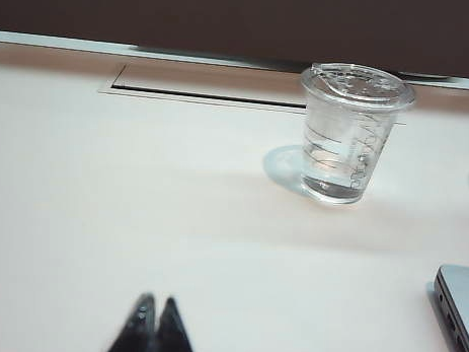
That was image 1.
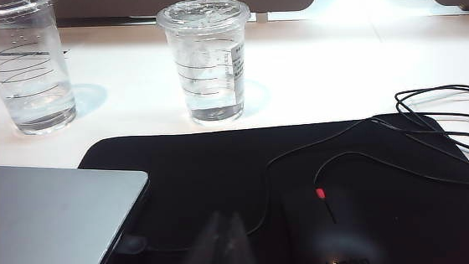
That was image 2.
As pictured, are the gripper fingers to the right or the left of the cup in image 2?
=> right
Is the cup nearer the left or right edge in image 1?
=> right
